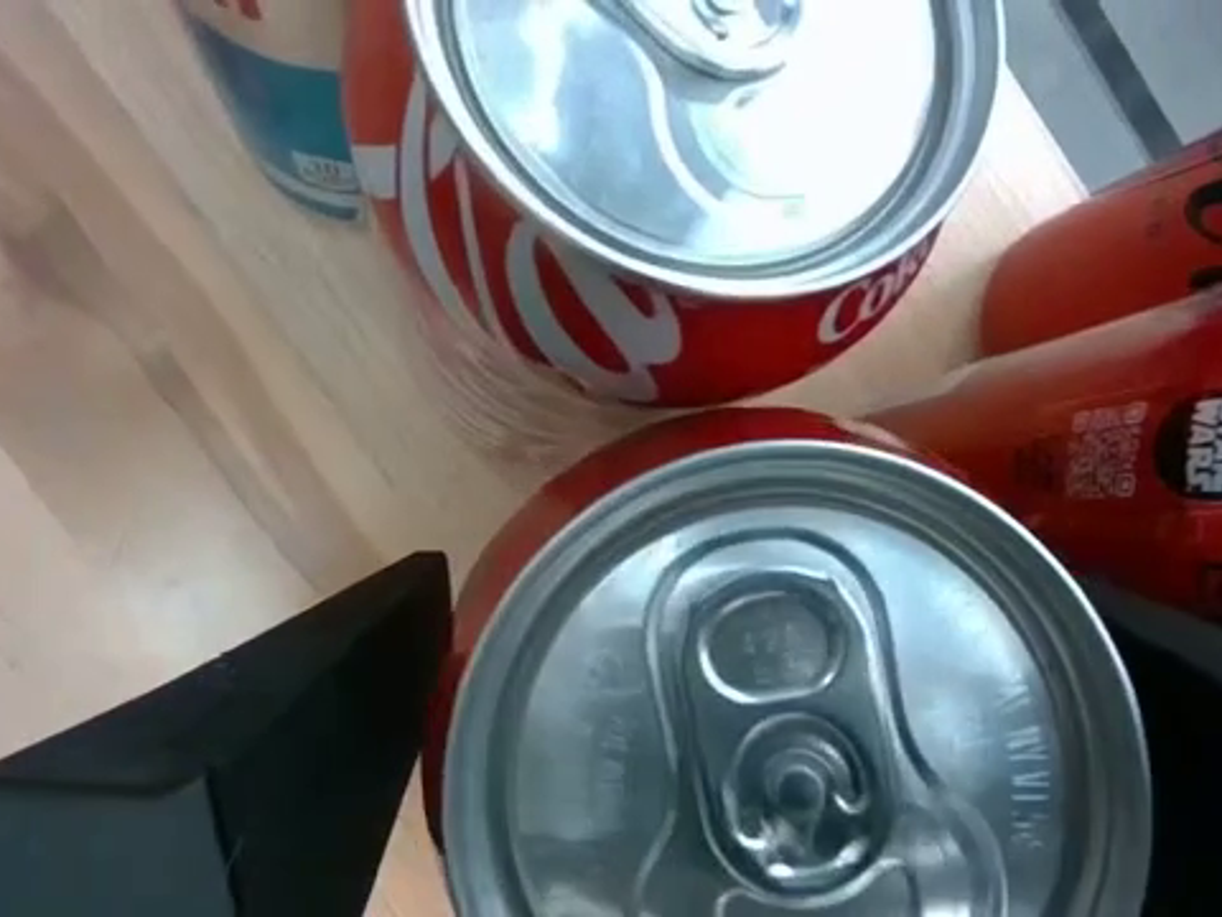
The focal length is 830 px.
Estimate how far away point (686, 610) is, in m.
0.069
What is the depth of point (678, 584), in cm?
6.9
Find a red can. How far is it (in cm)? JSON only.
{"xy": [795, 683], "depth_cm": 6.9}
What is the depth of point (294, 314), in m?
0.215
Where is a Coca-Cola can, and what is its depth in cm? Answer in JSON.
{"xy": [688, 179], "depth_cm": 6.4}
